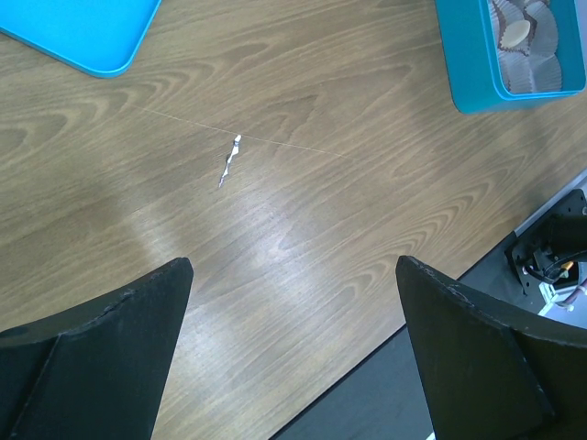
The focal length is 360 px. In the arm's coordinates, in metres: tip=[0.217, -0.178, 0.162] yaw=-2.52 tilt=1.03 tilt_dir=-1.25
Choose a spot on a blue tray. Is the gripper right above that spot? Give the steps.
Blue tray: at (94, 36)
Where the gripper would land: (211, 258)
Gap right in the picture ≈ -0.087 m
Gap up in the picture ≈ 0.161 m
Picture right, in the arm's axes = (cos(yaw), sin(yaw)) = (cos(-2.52), sin(-2.52)) = (-0.813, -0.582)
Picture up, in the arm's axes = (-sin(yaw), cos(yaw)) = (0.582, -0.813)
Move = gap right × picture right + gap up × picture up = -0.087 × (-0.813, -0.582) + 0.161 × (0.582, -0.813) = (0.164, -0.080) m
Goal = tip + move = (0.217, -0.178) + (0.164, -0.080) = (0.381, -0.258) m
Distance to move = √(0.164² + (-0.080)²) = 0.182 m
Lined up (within 0.02 m)? 0.182 ≥ 0.02, so no
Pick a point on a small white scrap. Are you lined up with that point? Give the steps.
Small white scrap: at (237, 139)
Where the gripper would land: (211, 258)
Gap right in the picture ≈ 0.020 m
Gap up in the picture ≈ 0.099 m
Picture right, in the arm's axes = (cos(yaw), sin(yaw)) = (cos(-2.52), sin(-2.52)) = (-0.813, -0.582)
Picture up, in the arm's axes = (-sin(yaw), cos(yaw)) = (0.582, -0.813)
Move = gap right × picture right + gap up × picture up = 0.020 × (-0.813, -0.582) + 0.099 × (0.582, -0.813) = (0.041, -0.092) m
Goal = tip + move = (0.217, -0.178) + (0.041, -0.092) = (0.258, -0.270) m
Distance to move = √(0.041² + (-0.092)²) = 0.101 m
Lined up (within 0.02 m)? 0.101 ≥ 0.02, so no
